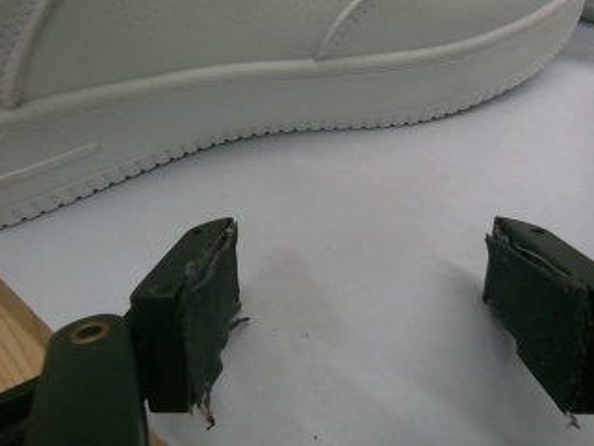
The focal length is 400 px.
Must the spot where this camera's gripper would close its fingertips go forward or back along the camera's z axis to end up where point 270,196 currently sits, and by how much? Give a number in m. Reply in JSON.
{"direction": "forward", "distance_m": 0.019}

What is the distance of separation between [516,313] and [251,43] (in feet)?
0.31

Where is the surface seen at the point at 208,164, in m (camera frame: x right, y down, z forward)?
(-0.030, -0.020, 0.142)

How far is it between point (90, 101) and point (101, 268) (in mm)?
46

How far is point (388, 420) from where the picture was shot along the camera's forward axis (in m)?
0.09

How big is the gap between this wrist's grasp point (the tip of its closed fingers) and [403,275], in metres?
0.01

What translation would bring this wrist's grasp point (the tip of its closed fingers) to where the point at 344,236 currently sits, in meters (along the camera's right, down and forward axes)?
(-0.003, -0.002, 0.007)

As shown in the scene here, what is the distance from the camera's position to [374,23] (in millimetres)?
116

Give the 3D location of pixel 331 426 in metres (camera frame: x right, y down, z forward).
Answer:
(0.008, 0.044, 0.087)

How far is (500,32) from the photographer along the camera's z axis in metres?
0.13

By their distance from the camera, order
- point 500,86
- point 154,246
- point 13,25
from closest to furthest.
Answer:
1. point 13,25
2. point 154,246
3. point 500,86

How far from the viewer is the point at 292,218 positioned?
0.12 m

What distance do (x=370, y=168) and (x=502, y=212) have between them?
4.4 centimetres

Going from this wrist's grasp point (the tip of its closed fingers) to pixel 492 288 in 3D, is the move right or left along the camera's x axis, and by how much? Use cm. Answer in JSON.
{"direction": "right", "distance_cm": 2.6}

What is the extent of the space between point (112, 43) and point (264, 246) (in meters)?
0.06

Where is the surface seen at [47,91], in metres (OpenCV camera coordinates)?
(-0.062, -0.033, 0.106)

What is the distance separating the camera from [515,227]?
0.08 meters

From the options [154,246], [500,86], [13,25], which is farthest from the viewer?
[500,86]

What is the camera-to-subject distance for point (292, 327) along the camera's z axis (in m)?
0.10

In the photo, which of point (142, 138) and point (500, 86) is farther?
point (500, 86)

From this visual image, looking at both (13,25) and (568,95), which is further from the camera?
(568,95)

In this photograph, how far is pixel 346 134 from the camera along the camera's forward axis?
147 millimetres

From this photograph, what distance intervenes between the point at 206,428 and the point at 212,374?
0.02 m

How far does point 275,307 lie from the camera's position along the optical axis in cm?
10.6

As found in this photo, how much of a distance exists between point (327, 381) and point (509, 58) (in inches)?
5.02

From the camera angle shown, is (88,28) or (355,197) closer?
(88,28)

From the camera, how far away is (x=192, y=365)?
2.54 inches
